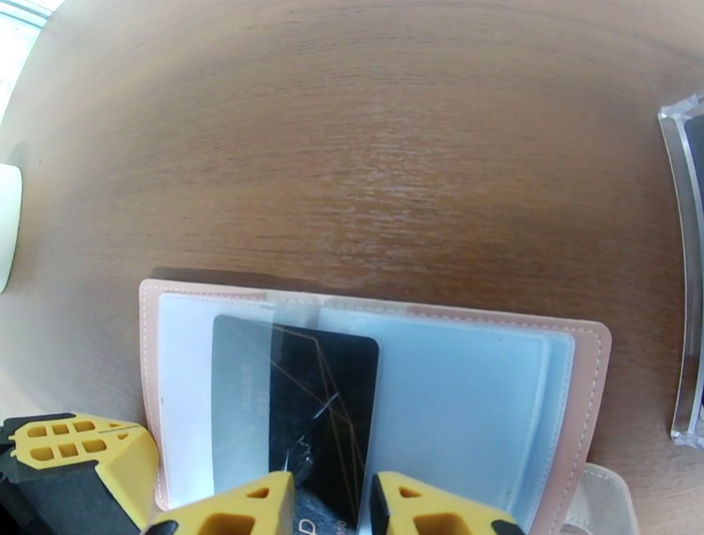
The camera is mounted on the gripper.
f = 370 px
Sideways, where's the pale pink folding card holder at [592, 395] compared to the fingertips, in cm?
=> That's 6.7 cm to the right.
